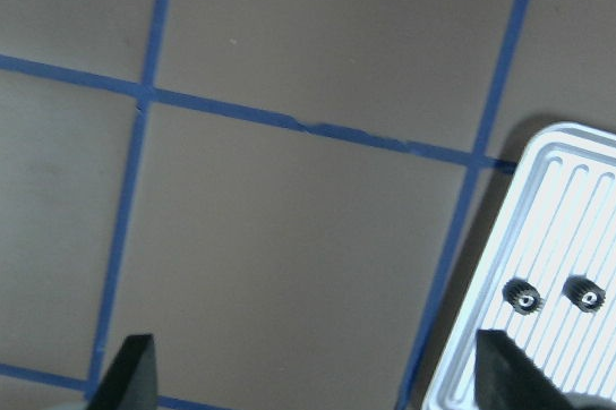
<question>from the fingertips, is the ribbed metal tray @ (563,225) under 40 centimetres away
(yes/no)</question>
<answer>Yes</answer>
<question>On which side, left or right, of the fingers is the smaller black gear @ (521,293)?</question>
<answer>right</answer>
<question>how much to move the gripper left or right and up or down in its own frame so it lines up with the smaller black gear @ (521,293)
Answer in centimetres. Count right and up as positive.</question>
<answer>[16.8, -6.8]</answer>
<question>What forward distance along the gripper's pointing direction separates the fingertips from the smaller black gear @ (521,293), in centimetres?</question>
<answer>21.7</answer>
